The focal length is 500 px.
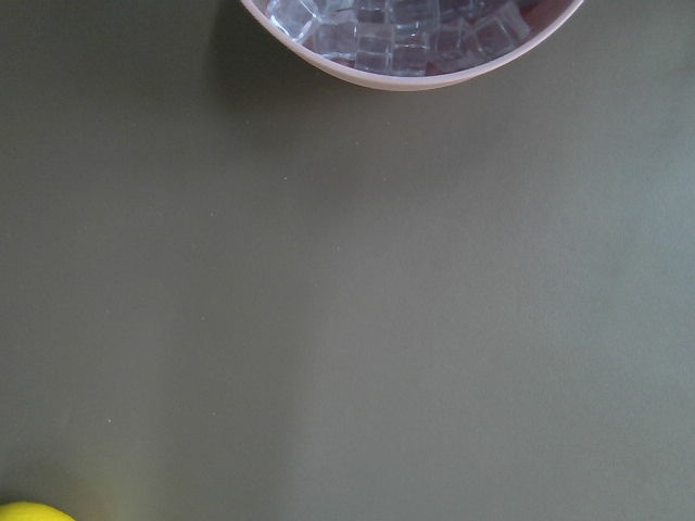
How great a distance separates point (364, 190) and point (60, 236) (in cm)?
20.5

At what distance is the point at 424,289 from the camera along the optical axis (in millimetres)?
334

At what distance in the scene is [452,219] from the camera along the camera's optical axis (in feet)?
1.09

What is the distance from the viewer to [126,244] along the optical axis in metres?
0.34

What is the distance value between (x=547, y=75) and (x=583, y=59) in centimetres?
2.5

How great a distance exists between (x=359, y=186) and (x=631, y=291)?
192 millimetres

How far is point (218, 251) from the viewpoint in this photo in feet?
1.10

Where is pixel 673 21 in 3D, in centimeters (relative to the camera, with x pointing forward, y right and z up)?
(32.4, 21.1, 15.4)

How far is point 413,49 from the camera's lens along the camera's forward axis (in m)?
0.28

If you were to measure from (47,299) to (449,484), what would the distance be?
29.8 cm

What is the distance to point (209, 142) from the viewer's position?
0.33 meters

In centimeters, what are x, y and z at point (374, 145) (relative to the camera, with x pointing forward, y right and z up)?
(33.0, 1.7, 7.4)

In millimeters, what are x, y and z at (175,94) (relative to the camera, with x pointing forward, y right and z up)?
(330, -114, 108)

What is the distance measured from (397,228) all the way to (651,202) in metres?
0.17

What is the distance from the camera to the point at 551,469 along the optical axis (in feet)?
1.11

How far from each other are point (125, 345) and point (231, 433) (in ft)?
0.30

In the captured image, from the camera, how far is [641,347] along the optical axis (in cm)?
33.3

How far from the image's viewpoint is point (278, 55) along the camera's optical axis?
0.33 m
